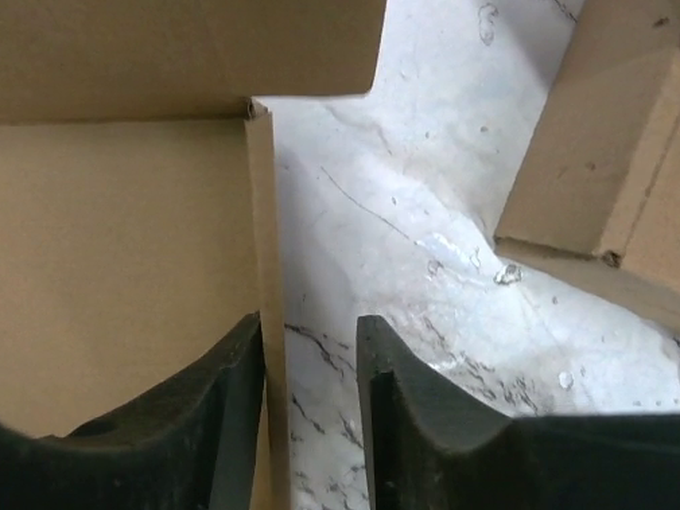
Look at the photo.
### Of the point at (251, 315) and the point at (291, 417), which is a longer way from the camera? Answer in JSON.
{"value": "point at (291, 417)"}

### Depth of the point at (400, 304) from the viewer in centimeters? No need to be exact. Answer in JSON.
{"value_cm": 17}

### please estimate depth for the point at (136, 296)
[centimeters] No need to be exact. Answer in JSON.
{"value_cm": 16}

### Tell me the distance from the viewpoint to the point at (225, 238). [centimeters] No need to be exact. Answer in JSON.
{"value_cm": 16}

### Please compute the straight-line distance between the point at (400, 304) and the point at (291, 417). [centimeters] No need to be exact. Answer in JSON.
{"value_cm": 5}

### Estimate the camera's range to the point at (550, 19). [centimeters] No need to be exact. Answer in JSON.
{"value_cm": 16}

